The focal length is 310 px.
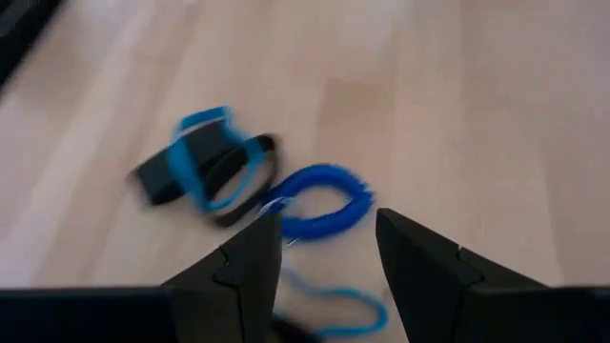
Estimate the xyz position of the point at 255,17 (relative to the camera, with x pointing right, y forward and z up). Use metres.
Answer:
(-0.034, 0.219, 0.109)

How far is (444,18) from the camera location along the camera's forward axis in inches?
9.16

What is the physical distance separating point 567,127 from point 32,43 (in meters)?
0.351

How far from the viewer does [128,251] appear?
151 millimetres

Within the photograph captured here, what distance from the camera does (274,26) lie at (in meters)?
0.217

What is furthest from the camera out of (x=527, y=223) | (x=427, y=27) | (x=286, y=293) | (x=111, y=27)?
(x=427, y=27)

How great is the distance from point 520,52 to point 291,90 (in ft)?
0.567

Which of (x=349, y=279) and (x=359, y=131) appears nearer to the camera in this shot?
(x=349, y=279)

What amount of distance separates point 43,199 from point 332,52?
0.188m

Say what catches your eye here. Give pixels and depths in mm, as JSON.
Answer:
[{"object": "blue coil", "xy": [322, 198], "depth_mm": 169}, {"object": "banded black clip", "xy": [195, 171], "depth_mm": 150}]

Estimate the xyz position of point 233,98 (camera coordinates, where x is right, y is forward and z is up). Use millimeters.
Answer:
(-43, 191, 44)

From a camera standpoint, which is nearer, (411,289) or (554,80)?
(411,289)

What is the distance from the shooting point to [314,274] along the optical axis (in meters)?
0.153

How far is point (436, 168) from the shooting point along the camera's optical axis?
182 millimetres

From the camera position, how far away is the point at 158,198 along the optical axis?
0.503ft

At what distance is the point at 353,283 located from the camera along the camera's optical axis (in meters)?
0.153

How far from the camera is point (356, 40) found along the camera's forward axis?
0.713 feet

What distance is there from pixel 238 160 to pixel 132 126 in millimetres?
70
